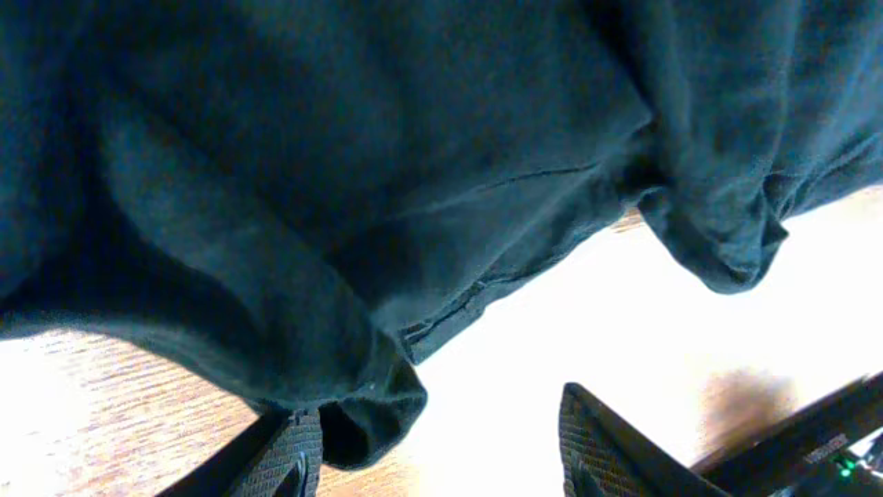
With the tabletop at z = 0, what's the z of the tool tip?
1.5 in

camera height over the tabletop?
3.9 in

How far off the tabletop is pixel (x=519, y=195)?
0.7 in

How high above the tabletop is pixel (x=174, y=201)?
0.9 in

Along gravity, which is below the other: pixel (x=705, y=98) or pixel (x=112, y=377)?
pixel (x=112, y=377)

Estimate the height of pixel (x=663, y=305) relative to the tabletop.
0.0 in

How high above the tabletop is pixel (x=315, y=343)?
1.2 in

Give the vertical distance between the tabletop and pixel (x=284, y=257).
1.0 in

